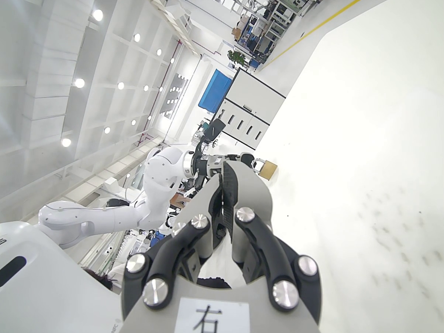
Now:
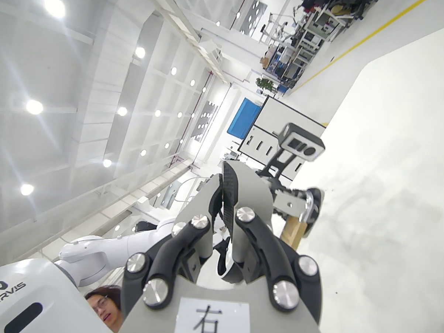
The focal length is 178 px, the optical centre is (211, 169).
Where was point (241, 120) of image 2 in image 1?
[212, 93]
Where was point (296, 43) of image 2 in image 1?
[269, 15]
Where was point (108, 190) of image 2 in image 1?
[70, 172]
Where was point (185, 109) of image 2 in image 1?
[152, 82]
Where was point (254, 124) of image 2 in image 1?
[225, 98]
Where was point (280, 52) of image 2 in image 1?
[252, 24]
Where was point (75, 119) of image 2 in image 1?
[25, 92]
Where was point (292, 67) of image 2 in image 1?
[264, 40]
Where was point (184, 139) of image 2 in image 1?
[152, 115]
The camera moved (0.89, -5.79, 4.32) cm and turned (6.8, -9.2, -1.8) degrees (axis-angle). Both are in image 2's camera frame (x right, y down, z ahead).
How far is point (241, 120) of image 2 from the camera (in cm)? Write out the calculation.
In image 1: (212, 93)
Lens distortion: small
With the camera's turn undone = (212, 93) rotated by (-6.8, 9.2, 1.8) degrees = (242, 117)
Disparity in y = 117 − 120 = -3 px, too small to triangulate
Depth by eye ≈ 225.5 cm
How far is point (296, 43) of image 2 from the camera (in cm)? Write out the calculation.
In image 1: (269, 15)
Lens distortion: too large to triangulate
Depth by eye ≈ 480.1 cm
